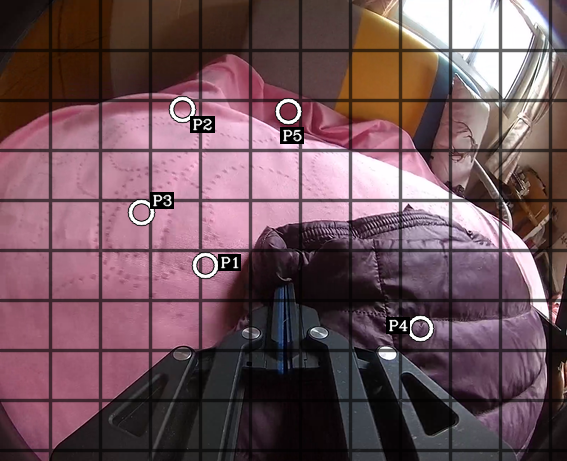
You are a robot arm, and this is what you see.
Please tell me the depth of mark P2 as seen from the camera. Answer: roughly 24.8 centimeters
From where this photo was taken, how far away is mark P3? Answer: roughly 14.0 centimeters
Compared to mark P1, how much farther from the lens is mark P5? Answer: roughly 52.9 centimeters
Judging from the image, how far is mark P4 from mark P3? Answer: roughly 20.3 centimeters
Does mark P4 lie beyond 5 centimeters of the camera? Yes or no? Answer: yes
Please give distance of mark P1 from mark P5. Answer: roughly 69.2 centimeters
